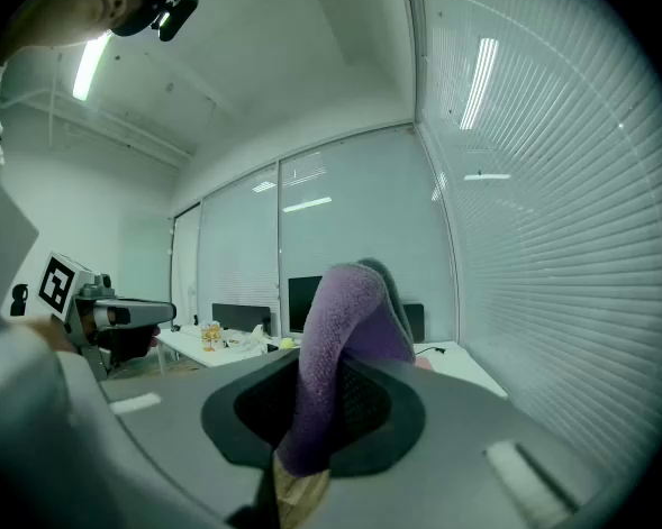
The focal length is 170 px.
With point (459, 224) set to zero depth, point (400, 234) sits at 0.7 feet.
The estimated depth of point (166, 249) from the camera is 7.0 feet.
By my estimate, point (192, 247) is 6.4 feet from the camera.
Point (308, 401) has a depth from the camera of 0.3 feet.
